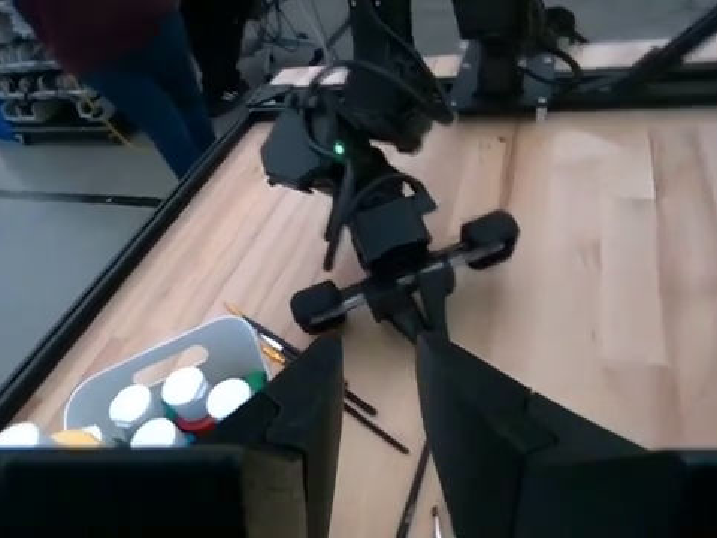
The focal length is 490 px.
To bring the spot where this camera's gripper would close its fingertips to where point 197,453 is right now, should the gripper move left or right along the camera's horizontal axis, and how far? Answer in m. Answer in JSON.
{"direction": "left", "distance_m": 0.017}

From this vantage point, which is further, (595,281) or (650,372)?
(595,281)

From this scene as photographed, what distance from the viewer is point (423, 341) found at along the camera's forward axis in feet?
0.324

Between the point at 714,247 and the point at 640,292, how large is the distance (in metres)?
0.082

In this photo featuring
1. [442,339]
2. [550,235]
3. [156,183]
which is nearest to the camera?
[442,339]

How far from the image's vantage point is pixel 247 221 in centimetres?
56.9

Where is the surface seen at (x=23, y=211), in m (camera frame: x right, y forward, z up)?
(-1.796, 2.491, 0.309)

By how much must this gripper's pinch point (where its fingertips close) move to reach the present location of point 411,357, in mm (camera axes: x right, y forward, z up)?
(37, 283, -52)

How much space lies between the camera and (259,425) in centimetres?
6.4

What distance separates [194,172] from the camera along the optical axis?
0.652 metres

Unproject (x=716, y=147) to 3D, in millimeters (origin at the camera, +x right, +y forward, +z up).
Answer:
(360, 501, 123)

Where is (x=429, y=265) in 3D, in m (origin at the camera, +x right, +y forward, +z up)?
(0.055, 0.382, 0.003)

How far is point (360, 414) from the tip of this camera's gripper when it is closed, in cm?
26.8

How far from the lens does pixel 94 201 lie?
2.422 meters

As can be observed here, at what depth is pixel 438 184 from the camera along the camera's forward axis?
0.548m

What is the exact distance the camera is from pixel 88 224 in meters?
2.282

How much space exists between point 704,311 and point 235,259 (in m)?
0.426

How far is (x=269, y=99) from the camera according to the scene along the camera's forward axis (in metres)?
0.753

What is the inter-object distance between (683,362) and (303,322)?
275 mm

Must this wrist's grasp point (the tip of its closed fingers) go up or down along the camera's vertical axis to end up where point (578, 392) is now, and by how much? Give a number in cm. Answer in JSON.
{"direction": "down", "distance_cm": 6.7}

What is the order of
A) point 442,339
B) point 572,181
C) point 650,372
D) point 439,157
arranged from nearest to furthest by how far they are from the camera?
point 442,339 < point 650,372 < point 572,181 < point 439,157

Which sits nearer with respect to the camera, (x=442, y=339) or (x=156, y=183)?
(x=442, y=339)

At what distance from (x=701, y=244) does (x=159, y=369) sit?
0.451m

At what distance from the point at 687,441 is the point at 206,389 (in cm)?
30.1

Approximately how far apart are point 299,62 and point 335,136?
2949mm

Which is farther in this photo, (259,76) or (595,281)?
(259,76)

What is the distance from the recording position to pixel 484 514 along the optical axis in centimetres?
7.0
